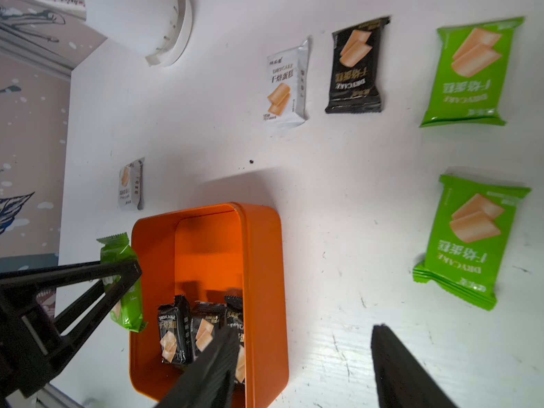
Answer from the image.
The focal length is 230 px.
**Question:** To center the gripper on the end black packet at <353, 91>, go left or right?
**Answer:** right

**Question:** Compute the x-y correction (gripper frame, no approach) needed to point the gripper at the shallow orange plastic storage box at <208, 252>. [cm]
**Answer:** left 12.2, down 9.7

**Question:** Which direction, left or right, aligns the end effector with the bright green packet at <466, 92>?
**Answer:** right

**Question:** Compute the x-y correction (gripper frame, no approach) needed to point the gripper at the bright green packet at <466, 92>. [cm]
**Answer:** right 11.9, up 8.1

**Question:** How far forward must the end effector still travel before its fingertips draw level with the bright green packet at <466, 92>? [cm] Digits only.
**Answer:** 12.5

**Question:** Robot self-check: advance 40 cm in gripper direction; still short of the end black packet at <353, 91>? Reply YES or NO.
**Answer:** NO

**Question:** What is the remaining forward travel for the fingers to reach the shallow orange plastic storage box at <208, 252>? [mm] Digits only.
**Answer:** 180

